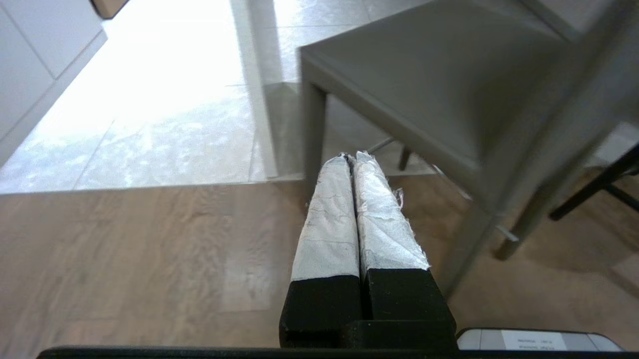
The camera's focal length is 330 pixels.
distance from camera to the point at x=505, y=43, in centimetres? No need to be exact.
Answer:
About 57 cm
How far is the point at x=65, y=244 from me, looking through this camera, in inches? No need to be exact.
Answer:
About 40 in
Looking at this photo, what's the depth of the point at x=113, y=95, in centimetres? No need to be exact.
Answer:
About 149 cm
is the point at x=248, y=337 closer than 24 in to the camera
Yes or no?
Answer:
No
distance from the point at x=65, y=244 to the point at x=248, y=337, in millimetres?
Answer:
About 665 mm
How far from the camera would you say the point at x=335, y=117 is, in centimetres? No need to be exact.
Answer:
About 134 cm
